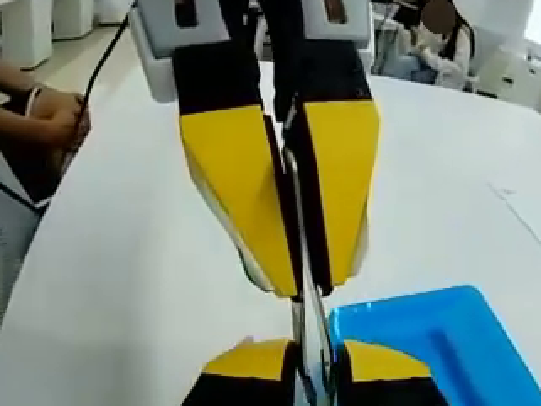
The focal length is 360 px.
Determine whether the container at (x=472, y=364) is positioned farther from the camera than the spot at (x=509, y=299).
No
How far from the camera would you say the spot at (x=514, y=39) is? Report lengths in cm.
Around 331.4 cm.
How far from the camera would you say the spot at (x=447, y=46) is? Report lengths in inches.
That's 74.9 in.
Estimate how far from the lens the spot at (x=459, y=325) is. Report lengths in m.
Approximately 0.234 m.
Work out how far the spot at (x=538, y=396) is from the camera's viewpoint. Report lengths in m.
Roughly 0.153 m.
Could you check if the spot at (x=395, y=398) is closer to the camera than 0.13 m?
Yes
